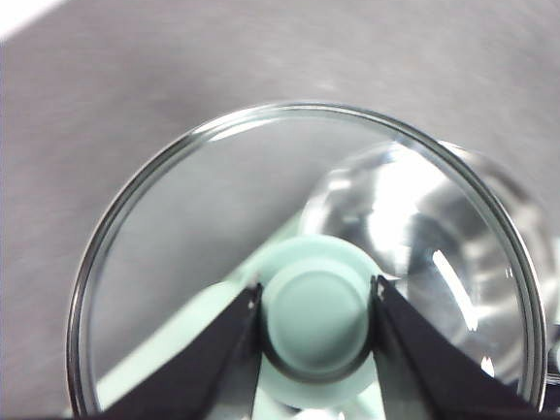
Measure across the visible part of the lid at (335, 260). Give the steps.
Real size: about 14.7 cm
Edge pixels: (83, 260), (529, 260)
Size in the image = 529 - 83 = 446 px
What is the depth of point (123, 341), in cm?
37.6
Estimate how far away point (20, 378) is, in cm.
36.9
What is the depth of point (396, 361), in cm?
9.0
